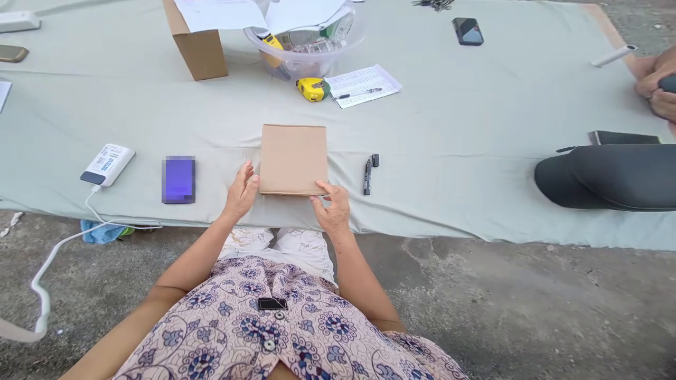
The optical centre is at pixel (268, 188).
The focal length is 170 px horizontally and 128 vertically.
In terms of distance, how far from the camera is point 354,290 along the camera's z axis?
30.6 centimetres

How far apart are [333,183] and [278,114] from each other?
0.316 meters

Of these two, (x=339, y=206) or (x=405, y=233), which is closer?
(x=339, y=206)

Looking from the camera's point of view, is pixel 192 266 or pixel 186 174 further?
pixel 186 174

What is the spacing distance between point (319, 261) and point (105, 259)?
1.108m

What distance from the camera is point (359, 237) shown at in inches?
34.30

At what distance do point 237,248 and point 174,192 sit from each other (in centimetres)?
25.5

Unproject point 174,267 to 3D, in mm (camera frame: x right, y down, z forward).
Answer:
(-168, 187, 302)

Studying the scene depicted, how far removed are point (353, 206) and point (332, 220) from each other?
0.162 m

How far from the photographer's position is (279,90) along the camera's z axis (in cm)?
52.9

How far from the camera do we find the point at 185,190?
1.444ft

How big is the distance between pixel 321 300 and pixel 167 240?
36.35 inches

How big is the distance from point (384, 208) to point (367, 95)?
45.8 cm

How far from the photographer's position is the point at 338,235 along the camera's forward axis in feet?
1.081

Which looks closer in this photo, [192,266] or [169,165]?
[192,266]

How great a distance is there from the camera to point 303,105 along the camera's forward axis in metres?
0.518

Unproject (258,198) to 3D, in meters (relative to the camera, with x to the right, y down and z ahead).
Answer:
(-0.026, 0.036, 0.452)

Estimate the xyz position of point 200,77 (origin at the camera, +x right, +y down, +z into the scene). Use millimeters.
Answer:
(-208, -444, 514)

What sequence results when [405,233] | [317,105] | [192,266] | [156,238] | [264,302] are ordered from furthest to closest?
1. [156,238]
2. [317,105]
3. [405,233]
4. [192,266]
5. [264,302]

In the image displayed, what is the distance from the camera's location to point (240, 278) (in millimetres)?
277

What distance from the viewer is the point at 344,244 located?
32.9 centimetres

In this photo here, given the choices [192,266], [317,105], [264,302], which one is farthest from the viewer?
[317,105]

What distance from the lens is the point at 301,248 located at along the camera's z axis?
44.9 centimetres
